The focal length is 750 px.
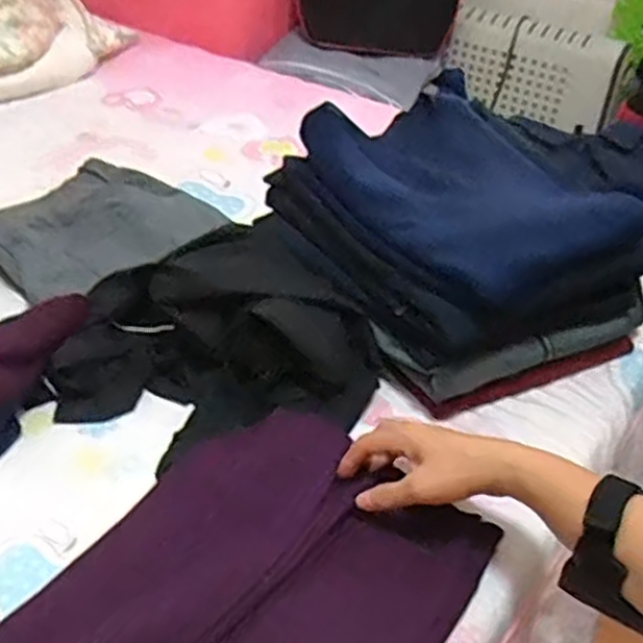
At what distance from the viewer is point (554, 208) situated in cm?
71.2

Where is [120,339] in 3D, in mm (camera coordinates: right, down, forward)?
(-193, 17, 726)

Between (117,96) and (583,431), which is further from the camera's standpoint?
(117,96)

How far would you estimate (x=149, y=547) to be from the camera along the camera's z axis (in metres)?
0.555

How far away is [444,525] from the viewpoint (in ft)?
1.873

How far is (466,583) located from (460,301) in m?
0.231

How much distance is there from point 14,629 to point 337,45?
144.4 centimetres

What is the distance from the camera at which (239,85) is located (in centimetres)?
138.2

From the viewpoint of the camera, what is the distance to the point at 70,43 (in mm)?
1365

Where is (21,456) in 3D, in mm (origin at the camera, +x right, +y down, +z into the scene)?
(-258, 116, 650)

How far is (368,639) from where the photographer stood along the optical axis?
503 mm

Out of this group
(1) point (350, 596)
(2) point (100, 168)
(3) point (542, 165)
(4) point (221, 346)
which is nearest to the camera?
(1) point (350, 596)

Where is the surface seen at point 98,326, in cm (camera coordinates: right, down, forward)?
(-21.3, 0.5, 72.5)

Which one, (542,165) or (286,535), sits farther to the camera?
(542,165)

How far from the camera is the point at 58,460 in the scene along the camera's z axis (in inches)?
25.42

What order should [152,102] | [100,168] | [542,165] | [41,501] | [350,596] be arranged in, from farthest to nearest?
[152,102] > [100,168] > [542,165] > [41,501] > [350,596]

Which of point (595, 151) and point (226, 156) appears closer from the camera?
point (595, 151)

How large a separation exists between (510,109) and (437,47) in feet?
0.711

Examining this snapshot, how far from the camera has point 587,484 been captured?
1.599 feet

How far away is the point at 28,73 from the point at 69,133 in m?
0.206

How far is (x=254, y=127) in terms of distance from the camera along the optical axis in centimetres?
124.1

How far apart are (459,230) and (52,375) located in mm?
399

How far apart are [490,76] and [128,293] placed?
1.159m
